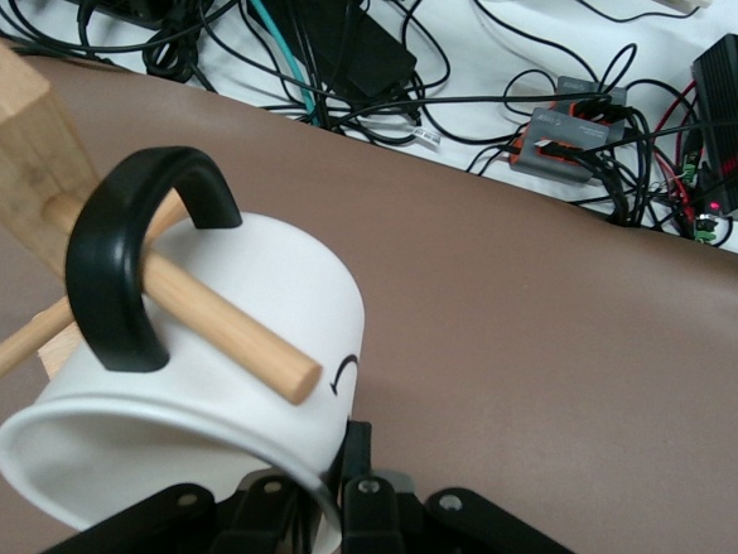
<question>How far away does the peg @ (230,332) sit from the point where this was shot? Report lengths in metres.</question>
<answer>The peg @ (230,332) sits about 0.107 metres away.</answer>
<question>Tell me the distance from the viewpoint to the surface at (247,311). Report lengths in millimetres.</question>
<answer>Roughly 128 millimetres.</answer>
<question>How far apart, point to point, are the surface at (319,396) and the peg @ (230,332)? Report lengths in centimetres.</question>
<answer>That's roughly 3.2 centimetres.</answer>
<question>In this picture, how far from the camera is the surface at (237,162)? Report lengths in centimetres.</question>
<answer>47.3 centimetres.</answer>
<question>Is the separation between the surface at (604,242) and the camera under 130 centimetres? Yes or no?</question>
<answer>yes</answer>
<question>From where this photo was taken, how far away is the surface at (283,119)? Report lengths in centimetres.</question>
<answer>49.6 centimetres from the camera.</answer>
